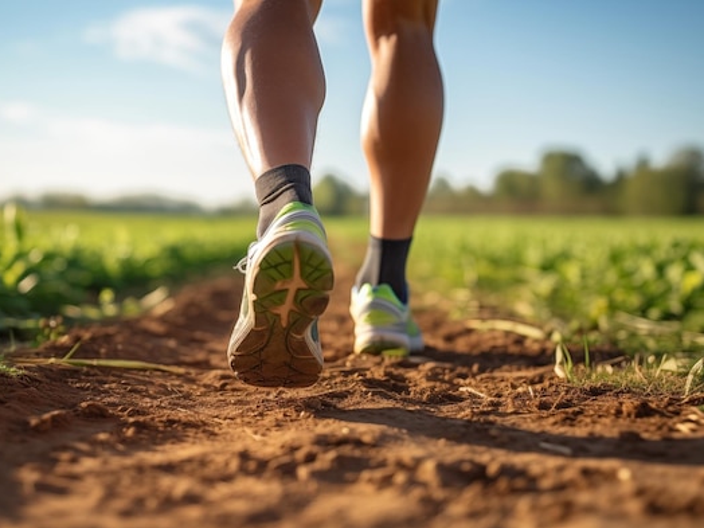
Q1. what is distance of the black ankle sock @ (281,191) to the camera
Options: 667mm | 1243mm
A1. 1243mm

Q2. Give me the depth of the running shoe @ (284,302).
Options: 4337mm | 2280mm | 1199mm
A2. 1199mm

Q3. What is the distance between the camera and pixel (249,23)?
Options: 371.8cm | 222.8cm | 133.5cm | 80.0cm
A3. 133.5cm

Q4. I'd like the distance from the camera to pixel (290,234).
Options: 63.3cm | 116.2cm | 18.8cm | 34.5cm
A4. 116.2cm

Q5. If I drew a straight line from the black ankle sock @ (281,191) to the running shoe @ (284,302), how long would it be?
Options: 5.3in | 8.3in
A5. 5.3in

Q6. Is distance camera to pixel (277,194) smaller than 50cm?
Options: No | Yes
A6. No

